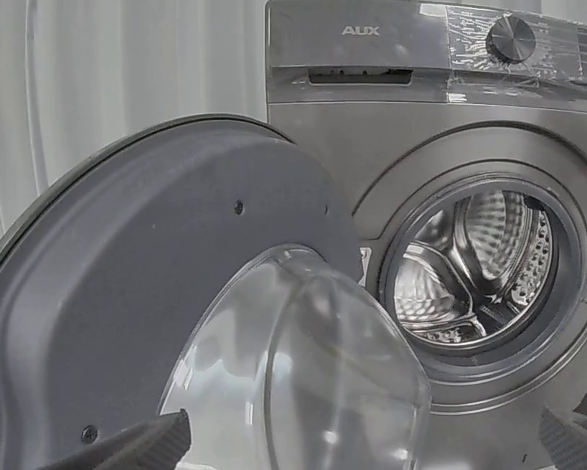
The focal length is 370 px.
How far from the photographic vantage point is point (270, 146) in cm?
23.0

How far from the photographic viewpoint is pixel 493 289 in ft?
2.618

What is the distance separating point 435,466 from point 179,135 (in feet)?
2.326

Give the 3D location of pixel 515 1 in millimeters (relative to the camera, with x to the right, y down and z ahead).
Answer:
(547, -605, 741)

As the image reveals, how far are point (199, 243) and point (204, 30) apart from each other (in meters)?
0.766

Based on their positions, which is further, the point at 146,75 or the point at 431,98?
the point at 146,75

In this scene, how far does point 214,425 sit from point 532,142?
0.486m

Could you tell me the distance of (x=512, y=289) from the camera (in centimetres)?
78.5

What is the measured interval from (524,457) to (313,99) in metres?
0.763

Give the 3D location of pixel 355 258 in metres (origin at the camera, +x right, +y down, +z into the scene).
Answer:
(0.069, 0.027, 0.415)

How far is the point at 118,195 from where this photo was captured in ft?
0.490

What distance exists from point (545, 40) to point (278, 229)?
16.87 inches

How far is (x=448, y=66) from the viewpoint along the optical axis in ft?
1.274

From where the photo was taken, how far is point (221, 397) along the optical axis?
0.180 meters

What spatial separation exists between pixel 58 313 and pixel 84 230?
0.033 metres

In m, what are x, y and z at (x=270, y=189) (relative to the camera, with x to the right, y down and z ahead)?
(-0.015, -0.029, 0.235)

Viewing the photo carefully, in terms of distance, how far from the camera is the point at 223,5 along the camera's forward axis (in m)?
0.782

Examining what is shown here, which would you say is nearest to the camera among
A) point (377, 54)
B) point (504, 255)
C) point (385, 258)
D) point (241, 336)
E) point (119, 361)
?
point (119, 361)

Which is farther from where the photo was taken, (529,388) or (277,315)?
(529,388)

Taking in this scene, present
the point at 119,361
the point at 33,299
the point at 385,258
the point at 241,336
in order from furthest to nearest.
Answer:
the point at 385,258 > the point at 241,336 > the point at 119,361 > the point at 33,299

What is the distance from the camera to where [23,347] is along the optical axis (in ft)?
0.373

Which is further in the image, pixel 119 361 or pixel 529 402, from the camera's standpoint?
pixel 529 402

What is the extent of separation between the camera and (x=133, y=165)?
0.162 meters
